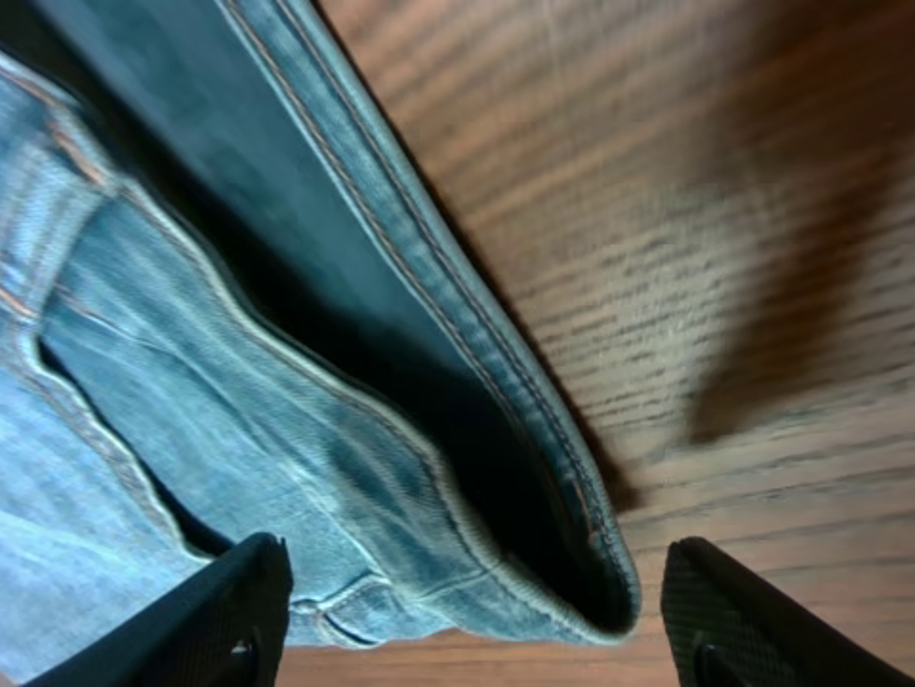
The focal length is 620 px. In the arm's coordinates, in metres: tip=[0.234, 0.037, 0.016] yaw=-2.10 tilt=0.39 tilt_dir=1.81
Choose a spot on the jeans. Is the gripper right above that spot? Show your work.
Jeans: at (254, 365)
Going straight down, the gripper lands at: (508, 461)
Offset right in the picture ≈ -0.046 m
Offset up in the picture ≈ 0.015 m
Picture right, in the arm's axes = (cos(yaw), sin(yaw)) = (cos(-2.10), sin(-2.10)) = (-0.505, -0.863)
Picture up, in the arm's axes = (-sin(yaw), cos(yaw)) = (0.863, -0.505)
Move = offset right × picture right + offset up × picture up = -0.046 × (-0.505, -0.863) + 0.015 × (0.863, -0.505) = (0.036, 0.032) m
Target = tip + move = (0.234, 0.037) + (0.036, 0.032) = (0.270, 0.069) m
Distance to move = √(0.036² + 0.032²) = 0.048 m
Lined up (within 0.02 m)? 0.048 ≥ 0.02, so no
